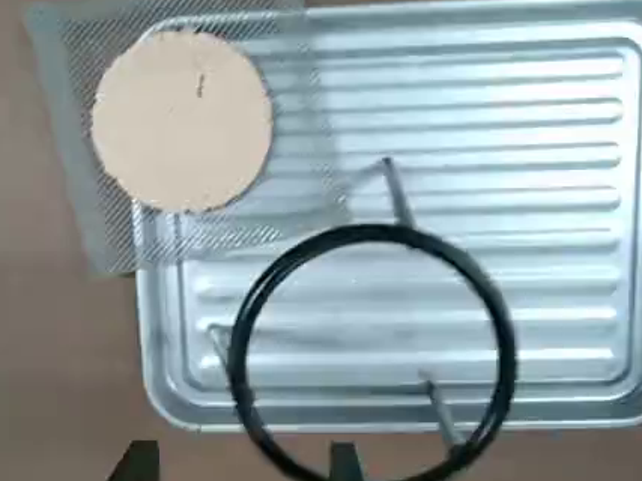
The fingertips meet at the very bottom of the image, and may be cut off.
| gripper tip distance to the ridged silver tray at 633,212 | 23 cm |
